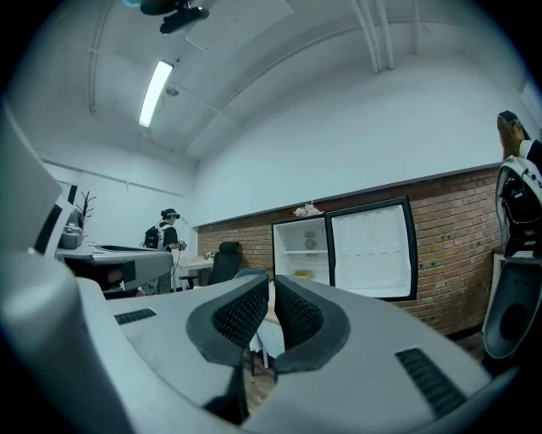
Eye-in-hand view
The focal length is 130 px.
Q: Does this frame include the fridge?
A: Yes
